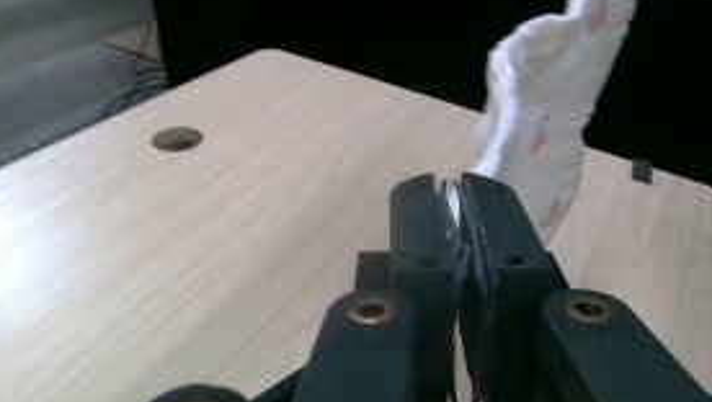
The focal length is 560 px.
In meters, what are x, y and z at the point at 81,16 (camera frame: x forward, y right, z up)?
(1.587, -0.758, 0.512)

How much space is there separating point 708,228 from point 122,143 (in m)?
0.573

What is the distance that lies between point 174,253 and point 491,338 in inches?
15.88

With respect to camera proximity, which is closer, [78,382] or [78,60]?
[78,382]

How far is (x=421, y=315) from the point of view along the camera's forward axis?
0.082m

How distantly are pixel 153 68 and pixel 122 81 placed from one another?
0.475 ft

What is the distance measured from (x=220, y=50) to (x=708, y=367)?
1.234 meters

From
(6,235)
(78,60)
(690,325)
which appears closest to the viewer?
(690,325)

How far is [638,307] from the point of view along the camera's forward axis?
421 mm

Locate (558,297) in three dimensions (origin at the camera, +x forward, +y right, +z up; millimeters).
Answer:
(74, 27, -13)

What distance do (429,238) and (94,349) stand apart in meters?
0.348

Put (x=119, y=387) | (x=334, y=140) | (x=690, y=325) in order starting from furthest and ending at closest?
1. (x=334, y=140)
2. (x=690, y=325)
3. (x=119, y=387)

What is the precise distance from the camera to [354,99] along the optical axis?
67.5cm

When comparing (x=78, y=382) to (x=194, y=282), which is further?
(x=194, y=282)

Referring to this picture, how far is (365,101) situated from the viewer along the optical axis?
2.193 ft

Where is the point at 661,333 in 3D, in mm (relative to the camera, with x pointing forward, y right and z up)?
(402, 227, -99)

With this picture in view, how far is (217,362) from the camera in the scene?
369 millimetres

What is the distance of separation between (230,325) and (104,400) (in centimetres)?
8.6

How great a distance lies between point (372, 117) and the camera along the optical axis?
2.109 ft

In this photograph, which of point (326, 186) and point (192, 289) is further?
point (326, 186)

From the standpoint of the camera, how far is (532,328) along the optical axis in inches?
2.97

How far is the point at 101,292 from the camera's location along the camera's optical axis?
413 millimetres

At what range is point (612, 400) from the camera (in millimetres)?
55
